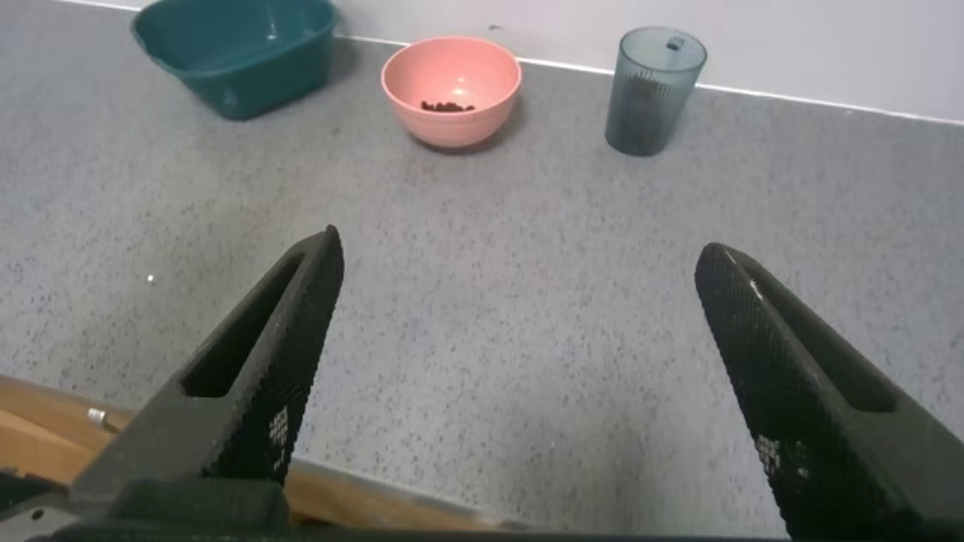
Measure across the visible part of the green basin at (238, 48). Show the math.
Real span ≈ 20.7 cm
Edge pixels: (154, 60), (330, 60)
Span in the image = 330 − 154 = 176 px
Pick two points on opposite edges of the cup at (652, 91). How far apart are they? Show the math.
Real span ≈ 7.6 cm
Edge pixels: (611, 83), (686, 98)
Span in the image = √((686 − 611)² + (98 − 83)²) = 76 px
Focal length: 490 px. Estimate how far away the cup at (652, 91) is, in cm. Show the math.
Depth = focal length × real span / span in the image = 490 × 7.6 / 76 = 49.0 cm
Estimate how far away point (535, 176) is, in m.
0.528
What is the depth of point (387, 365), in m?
0.396
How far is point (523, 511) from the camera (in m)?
0.331
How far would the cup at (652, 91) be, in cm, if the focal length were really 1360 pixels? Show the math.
Depth = focal length × real span / span in the image = 1360 × 7.6 / 76 = 136.0 cm
